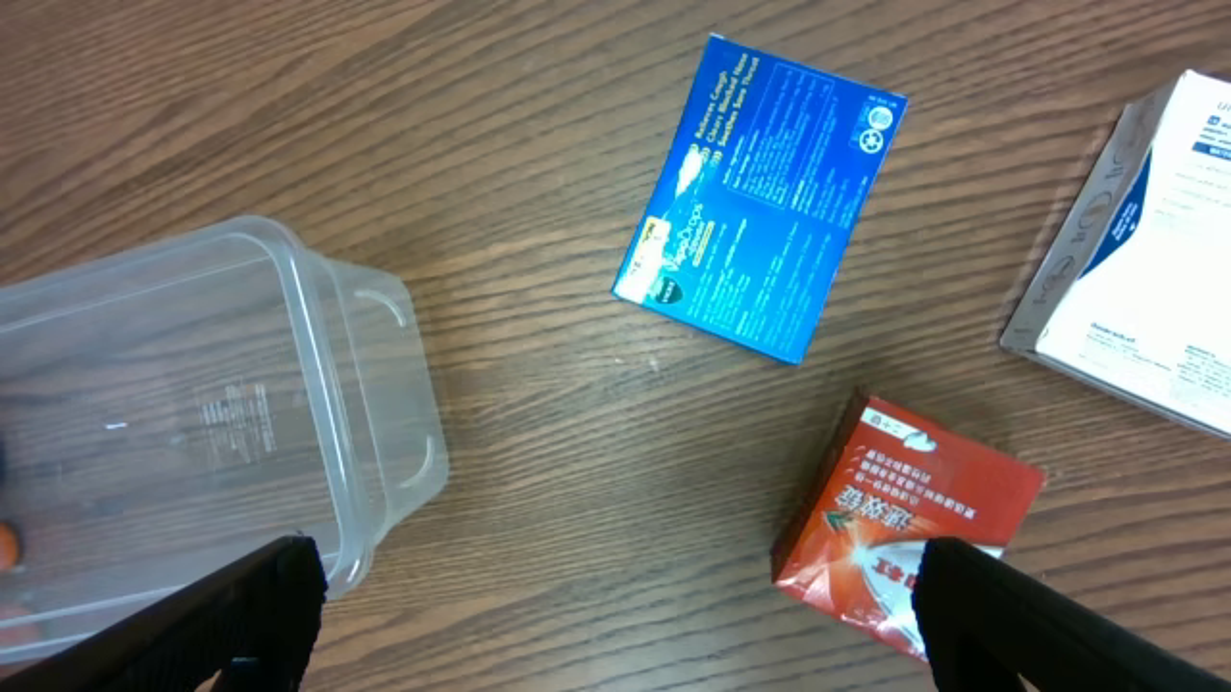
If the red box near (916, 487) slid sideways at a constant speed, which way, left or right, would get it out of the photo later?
left

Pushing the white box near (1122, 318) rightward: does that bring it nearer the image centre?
no

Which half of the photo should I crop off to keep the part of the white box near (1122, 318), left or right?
left

